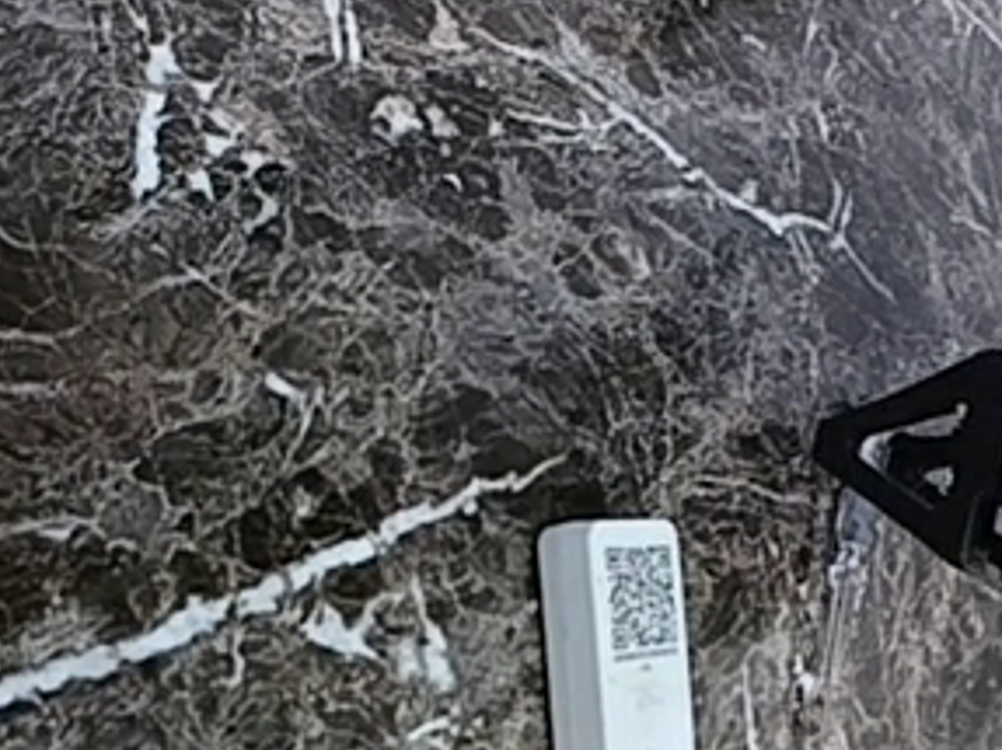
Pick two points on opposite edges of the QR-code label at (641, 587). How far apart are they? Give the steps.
Physical span ~ 2.7 cm
Opposite edges: (638, 545), (646, 653)
Span in the image = sqrt((646 - 638)**2 + (653 - 545)**2) = 108 px
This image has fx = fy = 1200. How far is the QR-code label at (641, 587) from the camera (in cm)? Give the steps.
Depth = focal length * physical span / span in the image = 1200 * 2.7 / 108 = 30.0 cm
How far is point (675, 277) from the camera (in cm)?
35.5
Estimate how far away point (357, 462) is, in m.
0.272
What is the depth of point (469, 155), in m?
0.305
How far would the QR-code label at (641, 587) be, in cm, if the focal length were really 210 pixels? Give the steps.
Depth = focal length * physical span / span in the image = 210 * 2.7 / 108 = 5.2 cm
